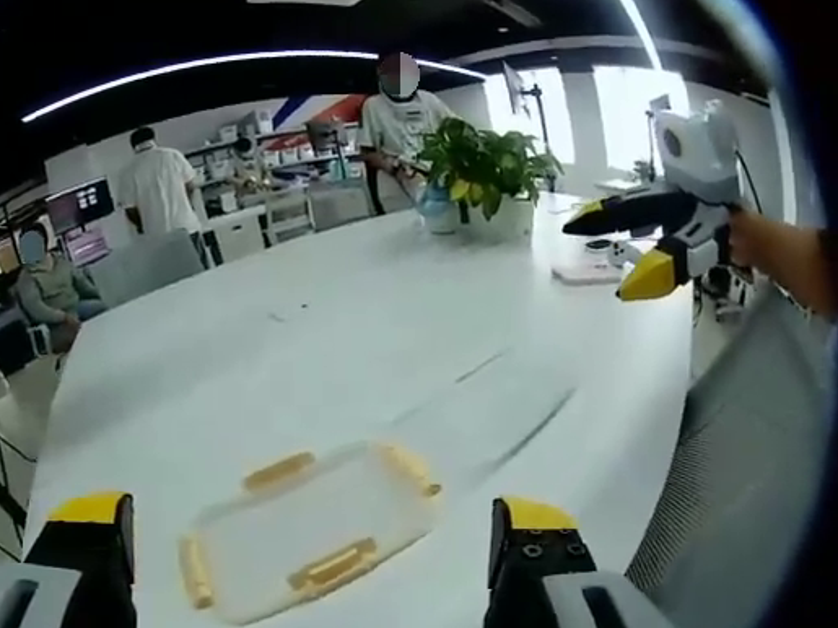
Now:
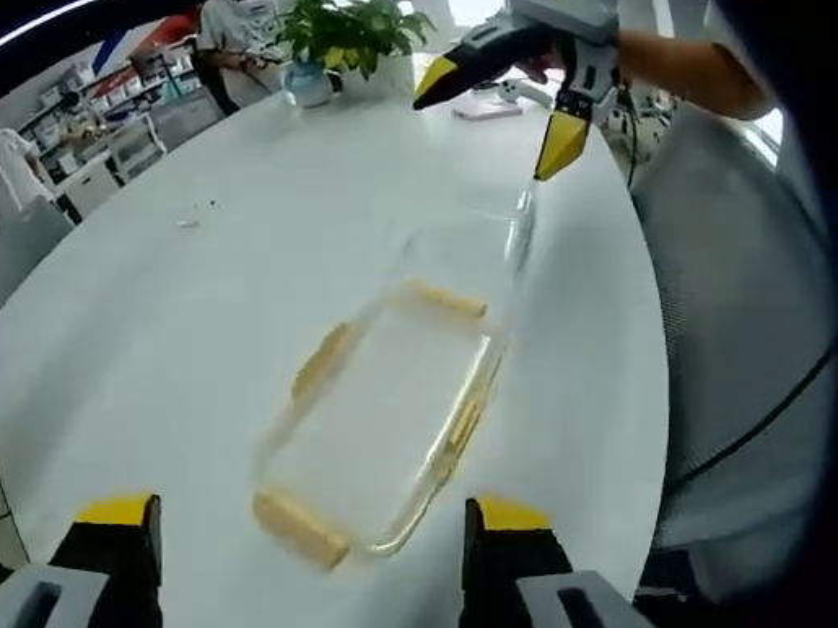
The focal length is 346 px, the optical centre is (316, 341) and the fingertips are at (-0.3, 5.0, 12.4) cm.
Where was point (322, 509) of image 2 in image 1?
[216, 570]
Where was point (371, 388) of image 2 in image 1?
[304, 511]
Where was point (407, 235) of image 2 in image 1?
[421, 401]
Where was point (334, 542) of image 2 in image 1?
[202, 590]
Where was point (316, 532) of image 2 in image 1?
[196, 578]
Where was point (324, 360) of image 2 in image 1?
[284, 473]
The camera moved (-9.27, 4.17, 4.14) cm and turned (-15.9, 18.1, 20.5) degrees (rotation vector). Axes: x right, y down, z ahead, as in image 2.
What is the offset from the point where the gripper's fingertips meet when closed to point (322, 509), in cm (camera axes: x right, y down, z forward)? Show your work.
In image 1: (216, 570)
Lens distortion: large, but it has little effect on this depth
With the camera's turn undone = (216, 570) rotated by (15.9, -18.1, -20.5) degrees = (182, 505)
Parallax in x = 182 - 322 = -140 px
Pixels from centre = 182 - 316 = -134 px
Depth = (focal length · move right - pixels from centre · move ahead) / parallax = (346 · (-9.27) - (-134) · 4.14) / (-140) = (-3207.42 - (-554.76)) / (-140) = -2652.66 / (-140) = 18.9 cm
Right of the camera ≈ 0.3 cm
Down from the camera ≈ 10.0 cm
From the fingertips = (right, down, depth) - fingertips = (0.3, 10.0, 18.9) - (-0.3, 5.0, 12.4) = (0.6, 5.0, 6.5) cm
Is that point where the fingertips would close? no
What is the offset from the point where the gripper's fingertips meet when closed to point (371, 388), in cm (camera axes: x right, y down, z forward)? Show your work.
In image 1: (304, 511)
Lens distortion: small
With the camera's turn undone = (304, 511) rotated by (15.9, -18.1, -20.5) degrees = (240, 421)
Parallax in x = 240 - 371 = -131 px
Pixels from centre = 240 - 316 = -76 px
Depth = (focal length · move right - pixels from centre · move ahead) / parallax = (346 · (-9.27) - (-76) · 4.14) / (-131) = (-3207.42 - (-314.64)) / (-131) = -2892.78 / (-131) = 22.1 cm
Right of the camera = (x - centre x) · depth / focal length = (371 - 316) · 22.1 / 346 = 3.5 cm
Down from the camera = (y - centre y) · depth / focal length = (388 - 341) · 22.1 / 346 = 3.0 cm
From the fingertips = (right, down, depth) - fingertips = (3.5, 3.0, 22.1) - (-0.3, 5.0, 12.4) = (3.8, -2.0, 9.7) cm
Is that point where the fingertips would close? no
